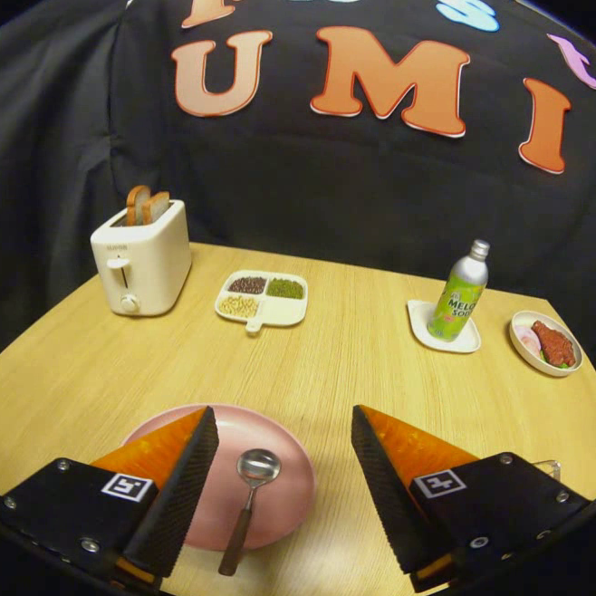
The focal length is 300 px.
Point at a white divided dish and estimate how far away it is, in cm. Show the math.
Pixel: (279, 309)
Edge pixels: (216, 297), (306, 307)
Apparent span = √((306 - 216)² + (307 - 297)²) = 91 px
Real span ≈ 17.1 cm
Depth = focal length × real span / apparent span = 300 × 17.1 / 91 = 56.4 cm
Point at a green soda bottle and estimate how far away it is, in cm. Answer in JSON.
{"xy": [468, 273], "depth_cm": 39.3}
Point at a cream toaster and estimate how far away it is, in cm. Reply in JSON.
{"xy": [142, 253], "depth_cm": 42.6}
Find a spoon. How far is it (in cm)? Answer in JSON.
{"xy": [259, 466], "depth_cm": 25.1}
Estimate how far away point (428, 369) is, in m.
0.408
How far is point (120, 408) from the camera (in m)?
0.316
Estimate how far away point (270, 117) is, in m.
0.625
